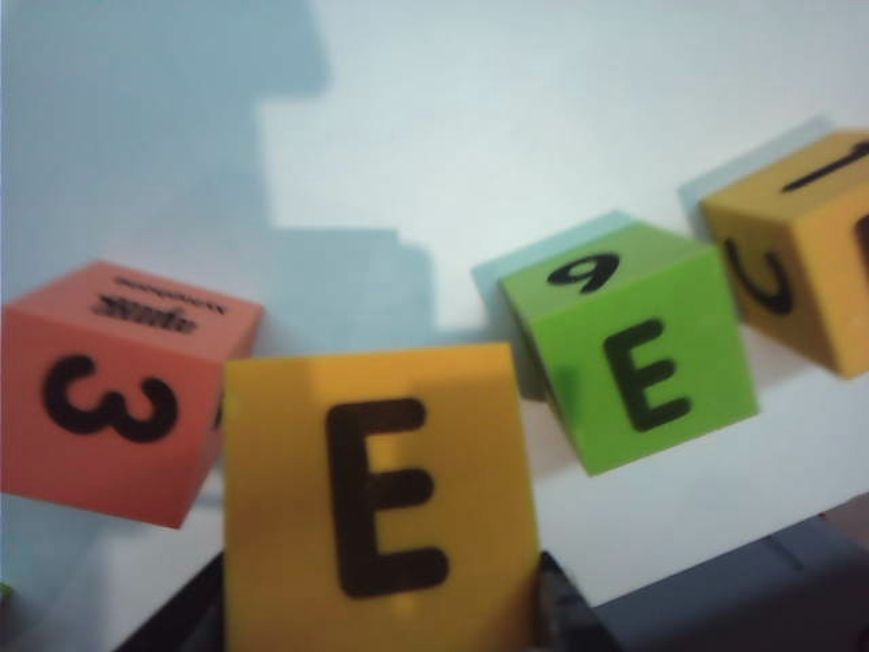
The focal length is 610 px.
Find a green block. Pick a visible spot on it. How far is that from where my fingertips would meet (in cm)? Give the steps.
Where the fingertips would meet: pixel (385, 574), depth ≈ 9.5 cm
Green block: pixel (626, 315), depth ≈ 15.7 cm
Ahead = object depth - fingertip depth = 15.7 - 9.5 = 6.2 cm
Right of the fingertips ≈ 5.5 cm
Down from the fingertips ≈ -4.1 cm
Straight-line distance = sqrt(ahead^2 + right^2 + down^2) = sqrt(6.2^2 + 5.5^2 + (-4.1)^2) = 9.2 cm
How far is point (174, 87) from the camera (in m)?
0.18
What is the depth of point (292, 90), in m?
0.18
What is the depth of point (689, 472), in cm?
23.2
